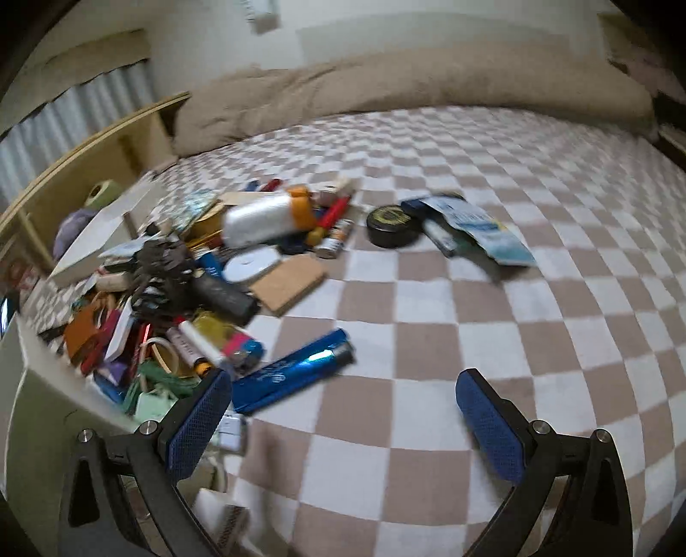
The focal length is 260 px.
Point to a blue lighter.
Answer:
[292,377]

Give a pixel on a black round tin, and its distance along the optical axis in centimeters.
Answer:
(392, 225), 21.3 centimeters

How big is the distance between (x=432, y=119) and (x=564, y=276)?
1.771 feet

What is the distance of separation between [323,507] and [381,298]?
13.5 cm

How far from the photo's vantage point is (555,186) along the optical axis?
0.236 m

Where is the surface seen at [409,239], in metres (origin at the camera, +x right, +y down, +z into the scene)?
(0.054, -0.046, 0.217)

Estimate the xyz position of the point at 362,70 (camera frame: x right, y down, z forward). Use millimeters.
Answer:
(55, -726, 629)

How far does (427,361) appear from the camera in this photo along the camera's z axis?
0.457ft

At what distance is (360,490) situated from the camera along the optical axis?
0.098m

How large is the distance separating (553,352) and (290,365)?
15.7 centimetres

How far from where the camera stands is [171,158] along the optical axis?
0.788 metres

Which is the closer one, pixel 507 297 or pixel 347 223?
pixel 507 297

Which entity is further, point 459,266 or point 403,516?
point 459,266

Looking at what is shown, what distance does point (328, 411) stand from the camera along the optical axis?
131mm

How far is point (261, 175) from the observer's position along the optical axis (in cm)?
43.5

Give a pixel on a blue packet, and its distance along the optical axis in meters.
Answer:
(485, 232), 0.181 meters

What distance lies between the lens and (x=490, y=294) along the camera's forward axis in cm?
16.0

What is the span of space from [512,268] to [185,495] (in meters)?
0.254

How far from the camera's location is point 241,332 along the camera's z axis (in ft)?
0.577

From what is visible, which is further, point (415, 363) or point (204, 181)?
point (204, 181)
